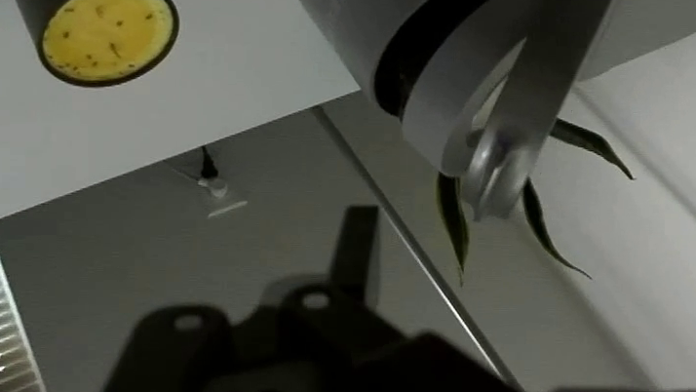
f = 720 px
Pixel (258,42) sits 27in from the camera.
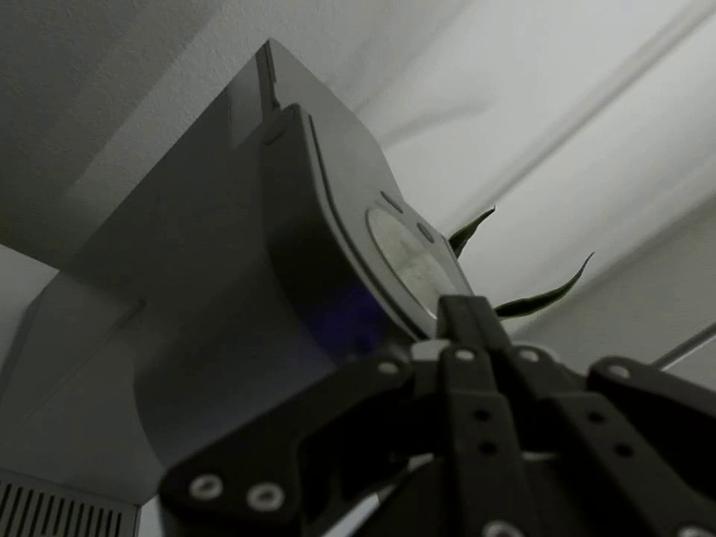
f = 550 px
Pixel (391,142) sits 27in from the camera.
